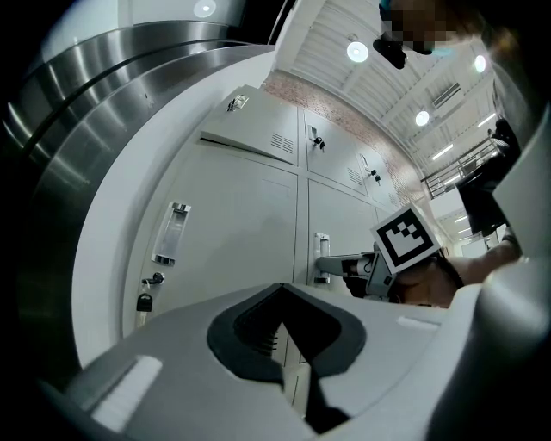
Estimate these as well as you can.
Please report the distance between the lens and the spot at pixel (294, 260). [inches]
9.6 in
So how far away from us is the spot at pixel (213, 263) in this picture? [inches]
7.7 in
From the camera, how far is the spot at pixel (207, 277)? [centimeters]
18.3 cm
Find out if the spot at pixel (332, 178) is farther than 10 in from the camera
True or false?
True
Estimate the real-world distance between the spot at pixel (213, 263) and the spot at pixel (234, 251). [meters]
0.039 m
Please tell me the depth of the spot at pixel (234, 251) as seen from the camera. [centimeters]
21.3 cm
